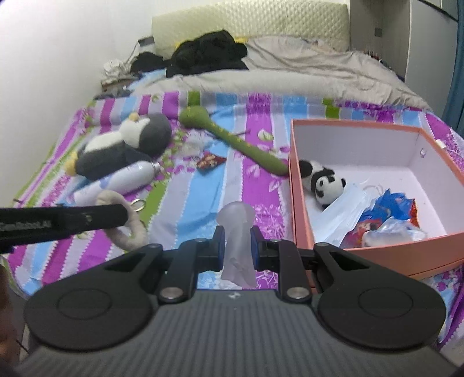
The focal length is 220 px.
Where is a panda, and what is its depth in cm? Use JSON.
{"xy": [319, 179], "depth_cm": 36.7}
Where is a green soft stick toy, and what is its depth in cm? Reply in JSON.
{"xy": [195, 117], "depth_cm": 67.0}
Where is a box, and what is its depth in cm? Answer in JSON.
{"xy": [402, 159], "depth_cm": 42.8}
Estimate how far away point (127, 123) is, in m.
0.539
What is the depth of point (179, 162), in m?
0.544
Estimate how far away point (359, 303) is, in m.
0.046
